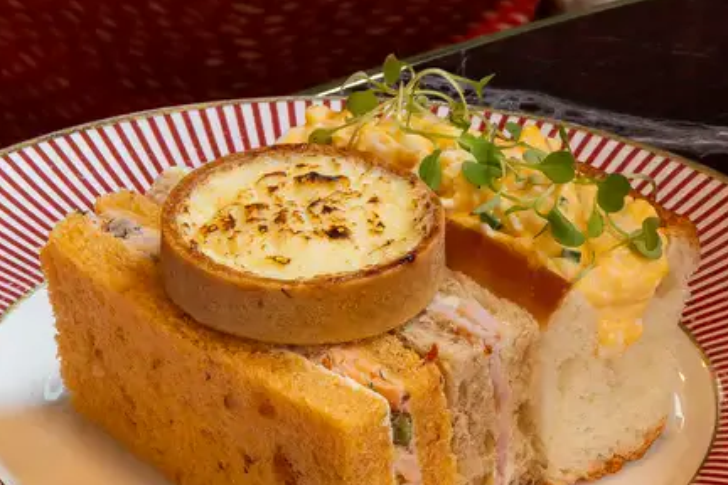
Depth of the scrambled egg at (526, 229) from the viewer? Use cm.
~64.4 centimetres.
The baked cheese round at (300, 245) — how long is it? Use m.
~0.061 metres.
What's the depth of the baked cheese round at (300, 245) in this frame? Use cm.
~63.2 centimetres.
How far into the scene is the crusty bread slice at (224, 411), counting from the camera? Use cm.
~62.8 centimetres.
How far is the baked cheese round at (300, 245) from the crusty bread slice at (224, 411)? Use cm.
~4.0 centimetres.
